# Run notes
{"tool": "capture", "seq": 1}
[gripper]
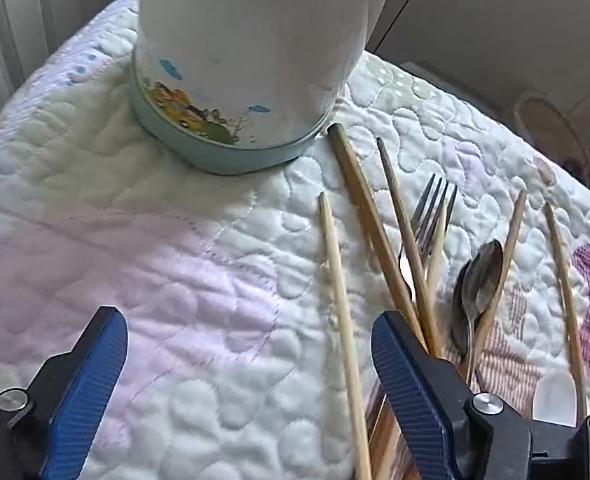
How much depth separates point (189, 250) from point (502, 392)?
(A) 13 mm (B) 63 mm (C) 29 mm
C
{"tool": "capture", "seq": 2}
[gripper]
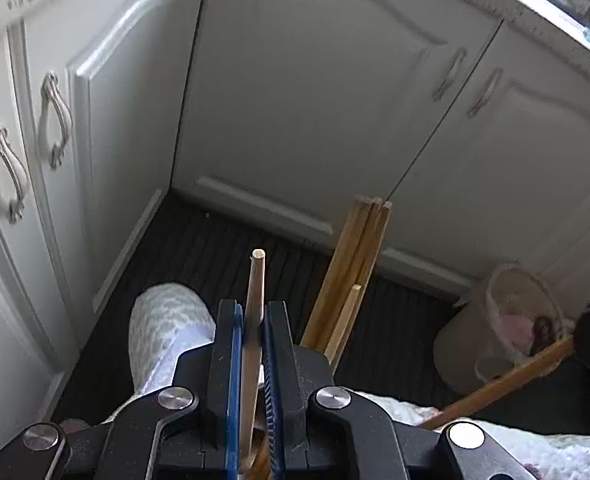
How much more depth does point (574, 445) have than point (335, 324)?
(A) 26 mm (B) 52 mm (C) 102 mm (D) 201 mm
D
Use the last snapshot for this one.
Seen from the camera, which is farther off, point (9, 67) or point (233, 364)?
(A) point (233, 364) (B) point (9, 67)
B
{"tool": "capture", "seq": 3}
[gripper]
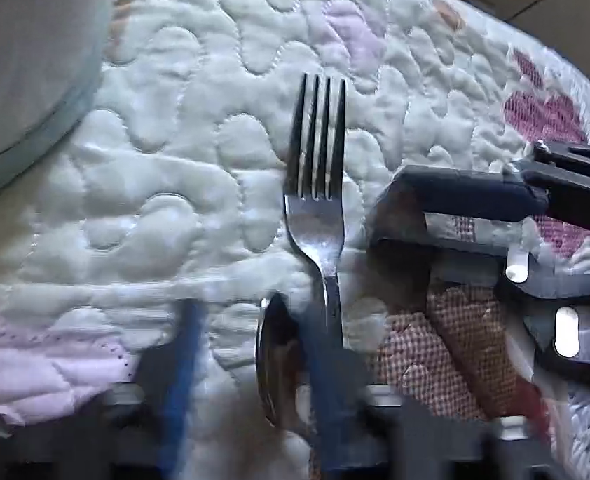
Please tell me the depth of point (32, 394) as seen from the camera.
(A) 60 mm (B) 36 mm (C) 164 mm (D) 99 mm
D
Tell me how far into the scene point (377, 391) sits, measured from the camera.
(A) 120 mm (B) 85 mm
B
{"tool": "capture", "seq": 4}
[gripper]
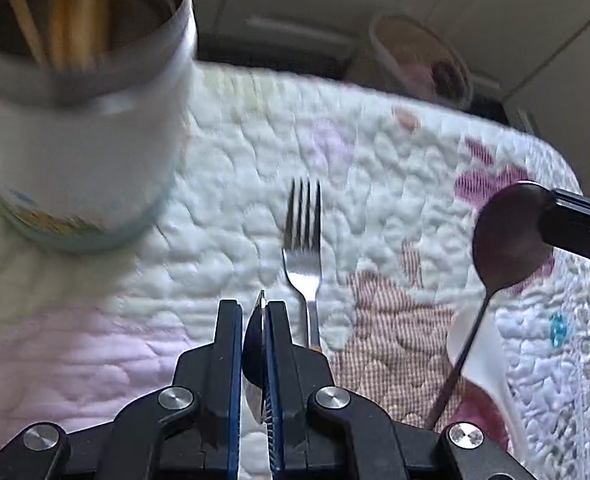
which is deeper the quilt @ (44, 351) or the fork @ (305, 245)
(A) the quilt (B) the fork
B
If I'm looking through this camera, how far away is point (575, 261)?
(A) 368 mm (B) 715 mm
A
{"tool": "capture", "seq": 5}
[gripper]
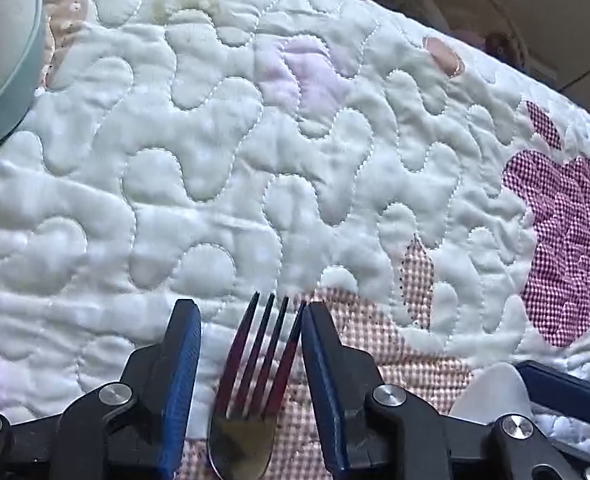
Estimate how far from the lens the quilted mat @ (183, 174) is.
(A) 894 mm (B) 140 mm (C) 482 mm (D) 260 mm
B
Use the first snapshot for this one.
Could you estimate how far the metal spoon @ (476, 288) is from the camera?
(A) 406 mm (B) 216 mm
B
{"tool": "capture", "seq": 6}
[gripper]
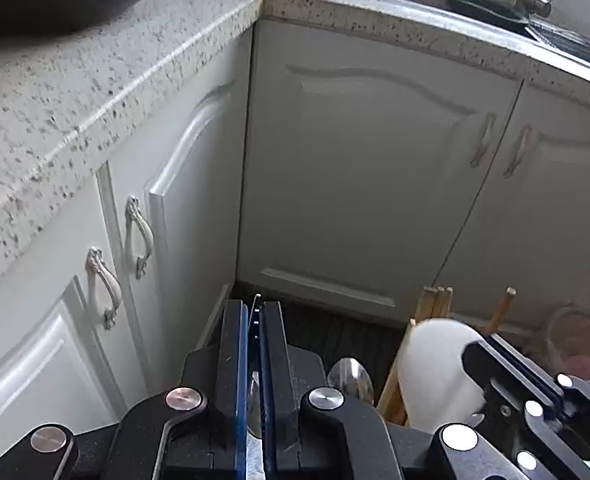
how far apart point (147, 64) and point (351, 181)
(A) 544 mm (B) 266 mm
A
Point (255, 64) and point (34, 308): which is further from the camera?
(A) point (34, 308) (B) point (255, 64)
B
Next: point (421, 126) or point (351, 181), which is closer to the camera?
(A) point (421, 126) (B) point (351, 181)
A
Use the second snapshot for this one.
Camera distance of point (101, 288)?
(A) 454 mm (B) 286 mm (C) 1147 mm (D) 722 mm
D
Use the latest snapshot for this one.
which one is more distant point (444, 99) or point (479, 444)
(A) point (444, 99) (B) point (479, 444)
A
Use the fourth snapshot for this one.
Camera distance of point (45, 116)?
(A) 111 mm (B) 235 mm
A
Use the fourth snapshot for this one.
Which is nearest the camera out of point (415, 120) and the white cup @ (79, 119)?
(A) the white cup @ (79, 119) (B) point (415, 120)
A
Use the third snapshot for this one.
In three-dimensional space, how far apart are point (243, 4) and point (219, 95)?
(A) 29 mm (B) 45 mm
B
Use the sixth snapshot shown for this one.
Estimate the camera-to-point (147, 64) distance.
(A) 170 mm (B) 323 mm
B
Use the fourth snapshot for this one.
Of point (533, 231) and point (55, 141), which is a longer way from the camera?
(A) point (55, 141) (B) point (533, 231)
B
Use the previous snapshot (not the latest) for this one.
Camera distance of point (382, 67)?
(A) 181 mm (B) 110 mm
A
